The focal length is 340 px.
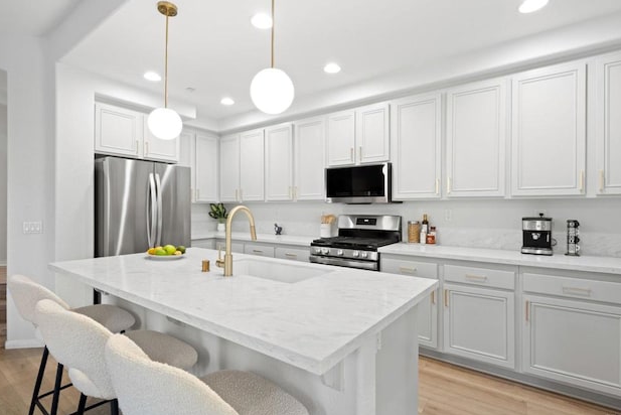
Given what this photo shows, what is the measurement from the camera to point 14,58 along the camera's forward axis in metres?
3.06

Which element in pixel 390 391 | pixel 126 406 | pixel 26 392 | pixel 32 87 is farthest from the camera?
pixel 32 87

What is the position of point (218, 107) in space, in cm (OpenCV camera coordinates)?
(-116, -127, 434)

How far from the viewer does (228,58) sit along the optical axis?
2956mm

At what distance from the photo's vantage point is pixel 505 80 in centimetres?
274

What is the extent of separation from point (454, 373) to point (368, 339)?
201cm

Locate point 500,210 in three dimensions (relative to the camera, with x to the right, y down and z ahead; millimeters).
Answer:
(1689, 22, 3025)

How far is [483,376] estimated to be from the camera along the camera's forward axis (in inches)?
101

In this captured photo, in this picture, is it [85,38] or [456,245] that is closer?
[85,38]

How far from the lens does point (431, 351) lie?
287cm

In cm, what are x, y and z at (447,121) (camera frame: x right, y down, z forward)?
(122, -77, 304)

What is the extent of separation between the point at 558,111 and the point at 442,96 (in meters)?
0.90

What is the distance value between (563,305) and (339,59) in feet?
8.21

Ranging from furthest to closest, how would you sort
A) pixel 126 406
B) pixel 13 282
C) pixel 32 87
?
pixel 32 87 > pixel 13 282 > pixel 126 406

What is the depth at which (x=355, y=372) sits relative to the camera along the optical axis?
1067mm

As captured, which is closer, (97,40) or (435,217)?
(97,40)

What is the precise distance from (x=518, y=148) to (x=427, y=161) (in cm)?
73

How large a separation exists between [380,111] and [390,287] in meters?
2.31

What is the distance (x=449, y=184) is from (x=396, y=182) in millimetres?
505

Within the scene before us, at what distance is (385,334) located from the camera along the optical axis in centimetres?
134

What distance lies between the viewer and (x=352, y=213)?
3.98 meters

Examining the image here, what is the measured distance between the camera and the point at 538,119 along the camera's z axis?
2.59 m

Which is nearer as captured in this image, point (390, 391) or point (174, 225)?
point (390, 391)
